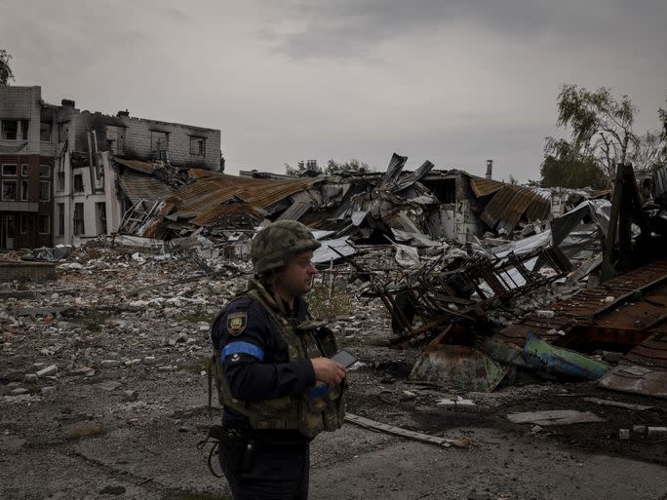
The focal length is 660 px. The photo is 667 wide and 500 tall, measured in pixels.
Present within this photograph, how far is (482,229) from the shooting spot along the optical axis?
22.8 metres

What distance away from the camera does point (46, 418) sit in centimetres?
546

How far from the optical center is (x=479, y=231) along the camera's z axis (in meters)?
22.7

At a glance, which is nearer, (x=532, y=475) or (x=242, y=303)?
(x=242, y=303)

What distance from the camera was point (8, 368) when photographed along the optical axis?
24.4 ft

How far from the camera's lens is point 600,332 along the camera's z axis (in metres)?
6.78

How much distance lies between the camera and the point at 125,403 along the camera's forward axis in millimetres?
5875

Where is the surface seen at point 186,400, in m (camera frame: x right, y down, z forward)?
(-1.33, 1.36, 5.94)

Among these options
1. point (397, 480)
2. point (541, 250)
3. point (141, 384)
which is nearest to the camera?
point (397, 480)

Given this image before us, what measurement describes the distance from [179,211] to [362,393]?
70.6 feet

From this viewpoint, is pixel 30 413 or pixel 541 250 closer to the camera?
pixel 30 413

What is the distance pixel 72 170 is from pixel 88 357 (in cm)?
2810

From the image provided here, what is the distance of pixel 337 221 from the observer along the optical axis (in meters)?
22.5

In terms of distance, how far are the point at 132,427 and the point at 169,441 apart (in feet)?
1.71

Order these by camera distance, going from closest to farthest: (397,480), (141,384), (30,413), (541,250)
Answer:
(397,480) → (30,413) → (141,384) → (541,250)

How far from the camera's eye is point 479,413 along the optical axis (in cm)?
535

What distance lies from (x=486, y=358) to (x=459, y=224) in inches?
629

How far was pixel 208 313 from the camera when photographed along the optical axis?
11.5m

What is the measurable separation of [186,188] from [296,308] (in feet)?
90.1

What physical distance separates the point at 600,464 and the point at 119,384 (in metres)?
4.61

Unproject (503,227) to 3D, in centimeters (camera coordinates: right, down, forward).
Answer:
(571, -75, 2189)

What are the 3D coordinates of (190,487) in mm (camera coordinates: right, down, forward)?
(-851, 1418, 3919)

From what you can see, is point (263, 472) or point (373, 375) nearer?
point (263, 472)
